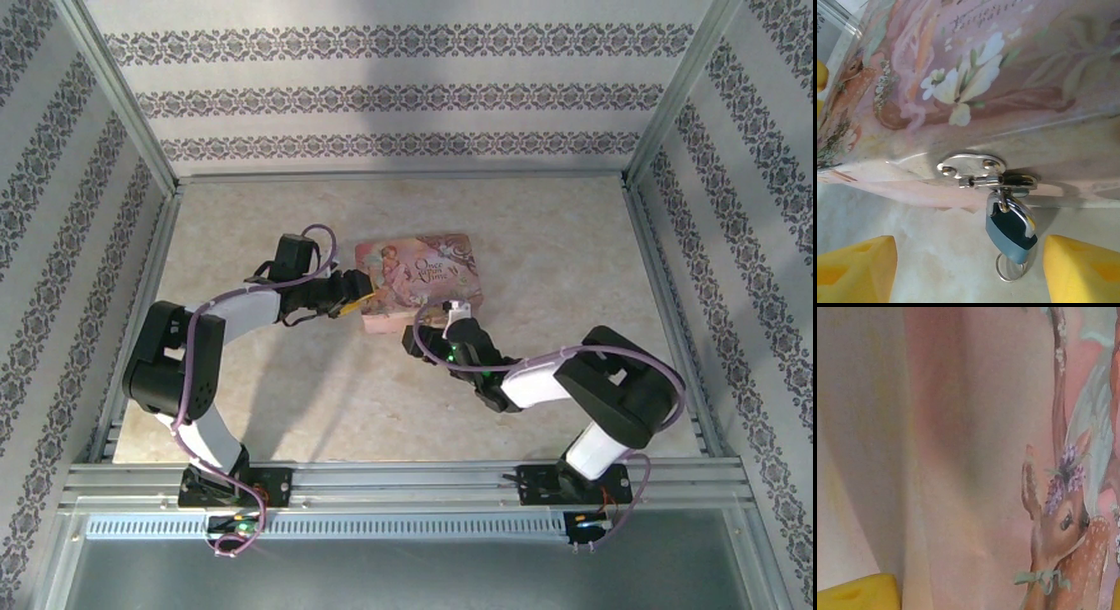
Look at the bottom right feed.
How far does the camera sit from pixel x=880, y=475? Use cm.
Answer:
8.7
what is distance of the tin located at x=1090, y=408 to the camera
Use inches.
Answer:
3.6
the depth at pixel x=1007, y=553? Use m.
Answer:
0.078
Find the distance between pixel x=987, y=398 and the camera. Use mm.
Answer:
69
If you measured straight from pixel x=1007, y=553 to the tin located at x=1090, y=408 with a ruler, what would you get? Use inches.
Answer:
1.6
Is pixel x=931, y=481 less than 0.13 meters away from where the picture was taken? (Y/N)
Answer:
Y
